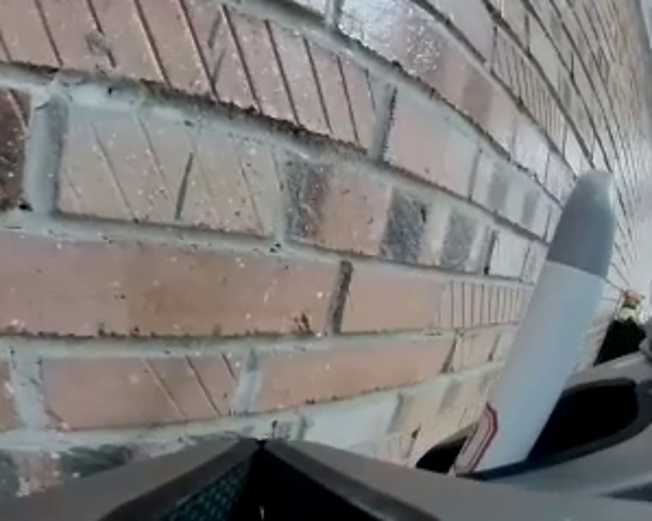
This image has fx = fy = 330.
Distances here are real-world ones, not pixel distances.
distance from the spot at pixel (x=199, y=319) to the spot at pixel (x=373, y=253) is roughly thirteen centimetres
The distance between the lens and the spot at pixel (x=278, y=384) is twenty-one centimetres.
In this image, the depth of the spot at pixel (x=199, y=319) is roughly sixteen centimetres.
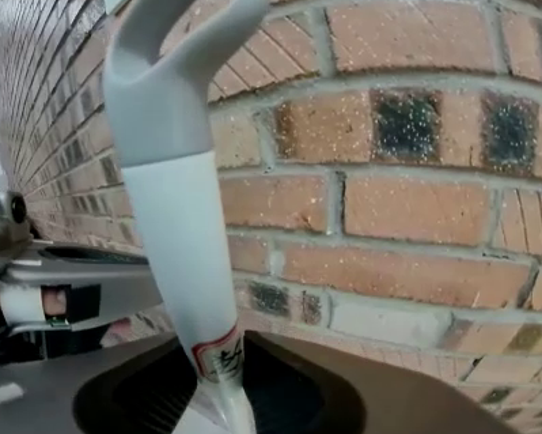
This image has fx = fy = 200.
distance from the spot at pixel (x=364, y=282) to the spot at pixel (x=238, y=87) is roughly twenty centimetres
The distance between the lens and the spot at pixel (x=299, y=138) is sixteen centimetres.
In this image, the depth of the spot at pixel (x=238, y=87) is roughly fifteen centimetres.
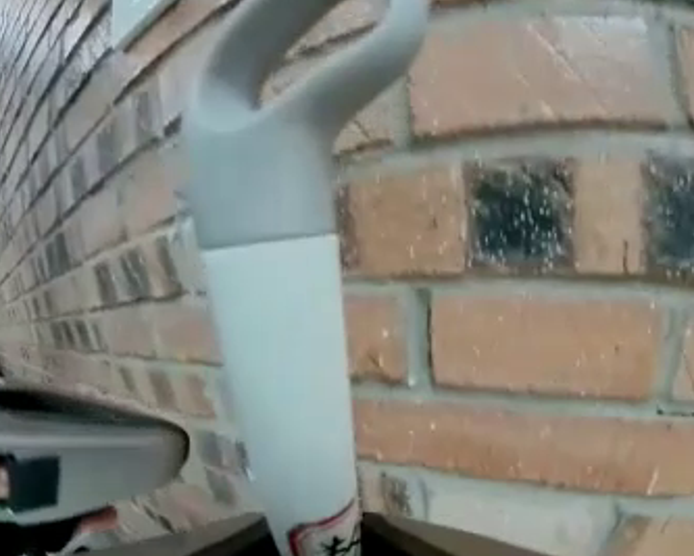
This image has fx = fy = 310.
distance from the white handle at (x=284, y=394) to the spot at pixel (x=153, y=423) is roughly eleven centimetres
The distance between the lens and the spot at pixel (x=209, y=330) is twenty-three centimetres.
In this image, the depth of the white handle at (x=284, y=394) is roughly five centimetres.
